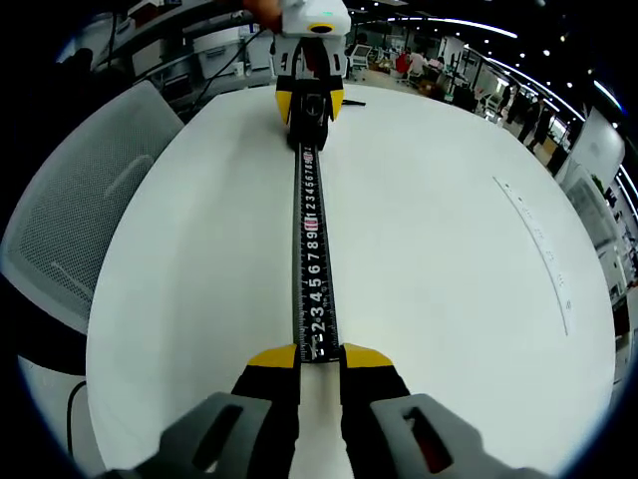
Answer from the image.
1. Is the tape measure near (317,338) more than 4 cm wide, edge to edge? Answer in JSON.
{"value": false}
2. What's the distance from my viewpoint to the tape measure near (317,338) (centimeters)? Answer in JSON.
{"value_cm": 11.6}
